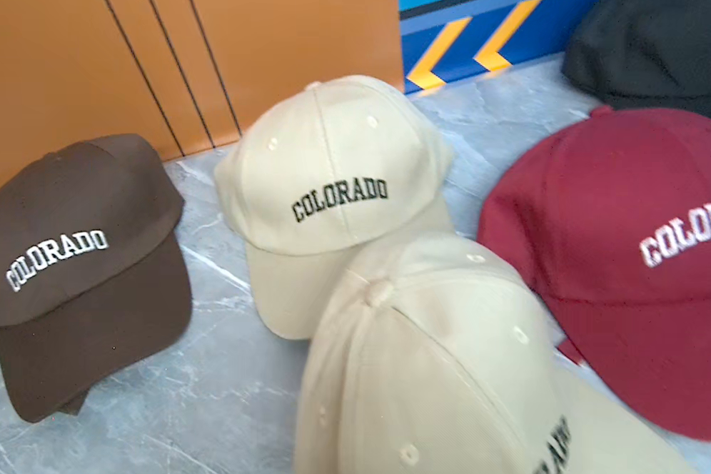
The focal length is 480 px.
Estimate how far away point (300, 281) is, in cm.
38.7
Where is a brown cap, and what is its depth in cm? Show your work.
Position in the image: (76, 269)
Edges: (37, 161), (125, 366)
Span in pixels = sqrt((125 - 37)^2 + (366 - 161)^2) = 223 px
Physical span ≈ 17.7 cm
Depth = focal length * physical span / span in pixels = 480 * 17.7 / 223 = 38.1 cm
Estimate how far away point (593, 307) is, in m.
0.320
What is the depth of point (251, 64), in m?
0.519
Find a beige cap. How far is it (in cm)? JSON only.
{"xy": [457, 442], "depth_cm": 21.2}
